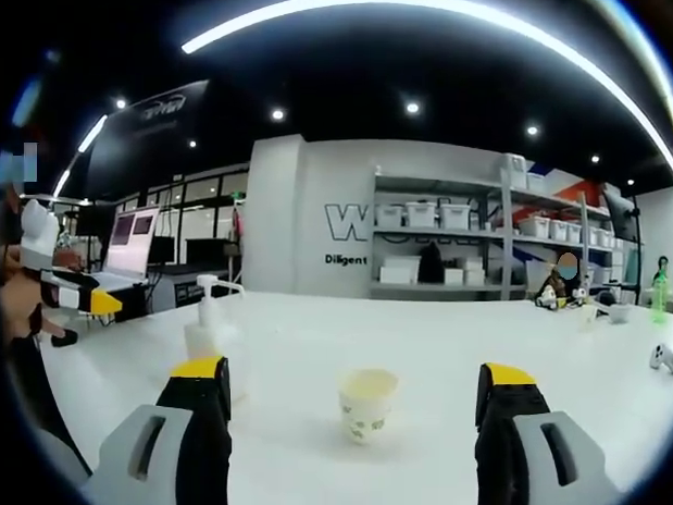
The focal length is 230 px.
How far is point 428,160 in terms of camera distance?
2942 mm

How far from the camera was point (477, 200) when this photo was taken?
9.301 ft

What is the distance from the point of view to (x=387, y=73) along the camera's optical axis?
2.006 metres

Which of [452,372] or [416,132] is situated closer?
[452,372]

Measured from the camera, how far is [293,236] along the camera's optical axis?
2.979 m

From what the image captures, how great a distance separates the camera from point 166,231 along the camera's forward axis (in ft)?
13.654

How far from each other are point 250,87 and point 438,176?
254.6 centimetres

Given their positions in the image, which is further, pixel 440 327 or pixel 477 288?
pixel 477 288

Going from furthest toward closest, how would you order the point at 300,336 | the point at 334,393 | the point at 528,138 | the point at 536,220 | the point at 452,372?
the point at 528,138
the point at 536,220
the point at 300,336
the point at 452,372
the point at 334,393

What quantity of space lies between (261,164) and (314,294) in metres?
2.003

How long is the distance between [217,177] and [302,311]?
442.0 centimetres

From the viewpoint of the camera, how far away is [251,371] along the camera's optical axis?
37.9 centimetres

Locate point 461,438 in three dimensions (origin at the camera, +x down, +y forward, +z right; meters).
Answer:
(0.235, 0.187, 0.155)

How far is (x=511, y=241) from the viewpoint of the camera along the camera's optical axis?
2.052m

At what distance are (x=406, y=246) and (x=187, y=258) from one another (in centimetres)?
396.9

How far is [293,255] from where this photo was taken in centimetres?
299.1

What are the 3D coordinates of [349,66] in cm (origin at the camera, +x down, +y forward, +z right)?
(-208.9, 196.0, 11.1)

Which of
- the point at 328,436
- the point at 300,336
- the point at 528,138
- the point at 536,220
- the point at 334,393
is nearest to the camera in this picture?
the point at 328,436

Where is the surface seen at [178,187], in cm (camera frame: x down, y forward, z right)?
(-154.5, 433.9, -373.0)

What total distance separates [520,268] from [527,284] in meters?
0.446

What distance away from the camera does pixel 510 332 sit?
21.46 inches

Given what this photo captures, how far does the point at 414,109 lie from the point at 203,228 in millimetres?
4254

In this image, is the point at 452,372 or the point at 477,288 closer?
the point at 452,372
